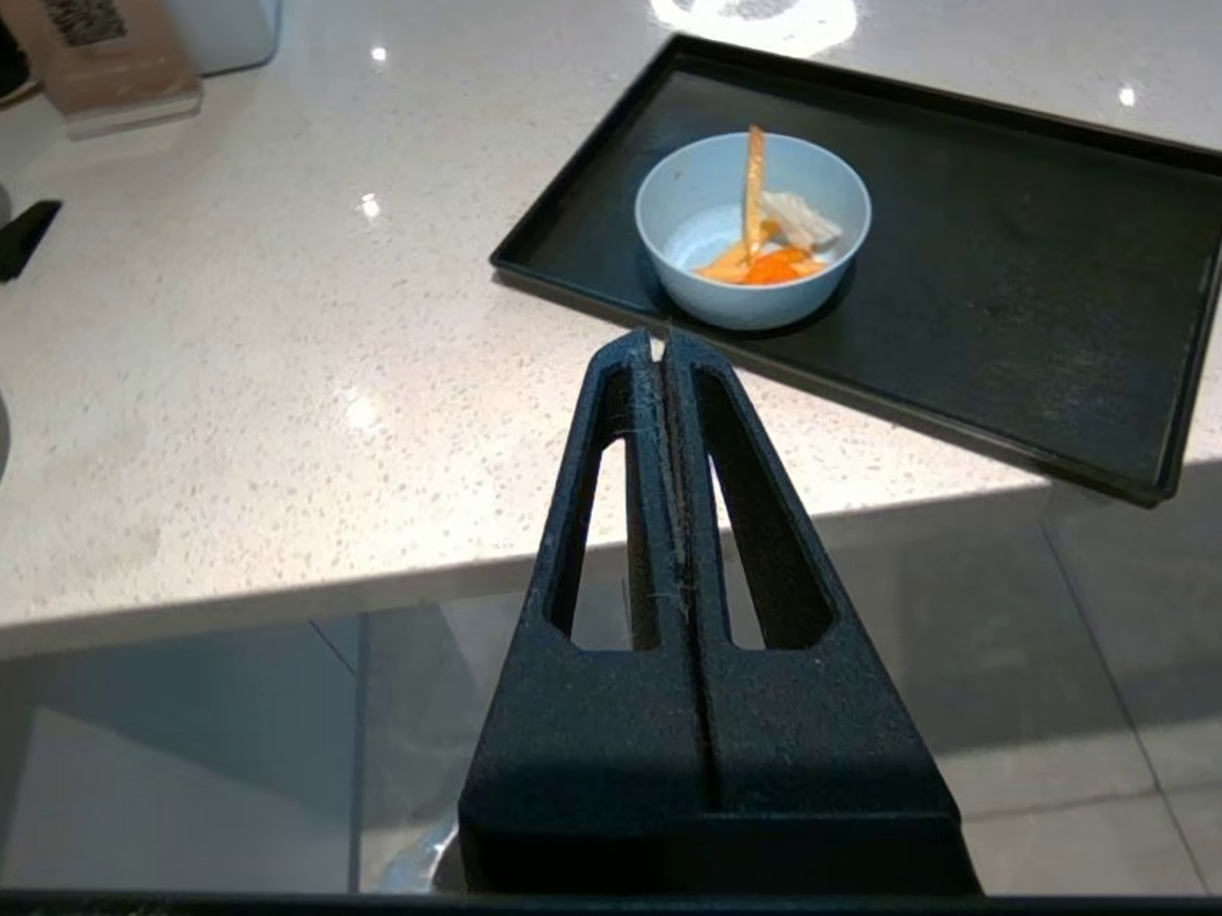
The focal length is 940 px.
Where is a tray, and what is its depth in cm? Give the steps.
Location: (1007, 332)
Edges: (550, 184), (1208, 334)
Size in the image = √((1208 - 550)² + (334 - 184)²) = 675 px
True size ≈ 36.3 cm
Depth = focal length · true size / size in the image = 940 · 36.3 / 675 = 50.6 cm
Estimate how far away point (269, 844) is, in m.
0.818
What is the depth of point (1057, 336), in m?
0.481
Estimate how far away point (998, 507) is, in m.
0.439
